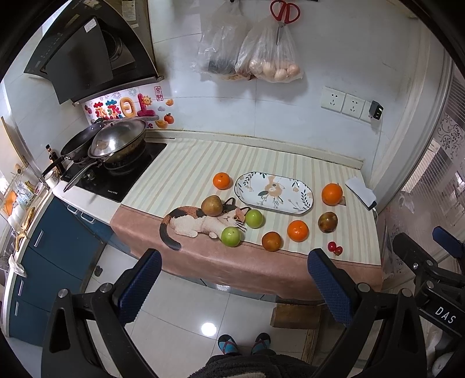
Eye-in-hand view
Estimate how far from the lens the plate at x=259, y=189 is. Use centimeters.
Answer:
63.9 cm
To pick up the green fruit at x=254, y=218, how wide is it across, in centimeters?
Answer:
5.3 cm
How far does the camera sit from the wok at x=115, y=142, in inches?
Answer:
24.2 in
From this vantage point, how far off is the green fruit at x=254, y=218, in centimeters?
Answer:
51.6 cm
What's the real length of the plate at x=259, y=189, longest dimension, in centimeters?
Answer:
28.6 cm
